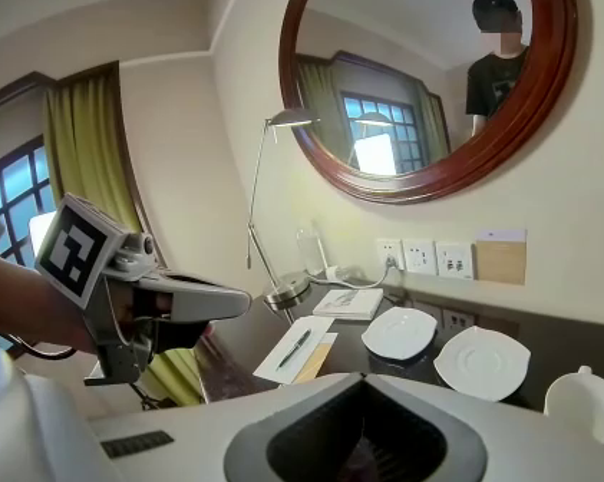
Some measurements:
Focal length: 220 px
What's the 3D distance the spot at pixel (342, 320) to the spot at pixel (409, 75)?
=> 576 mm.
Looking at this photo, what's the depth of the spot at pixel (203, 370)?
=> 520 mm.
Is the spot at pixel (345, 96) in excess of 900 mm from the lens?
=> No.
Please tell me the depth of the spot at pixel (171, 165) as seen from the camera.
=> 1200 mm.
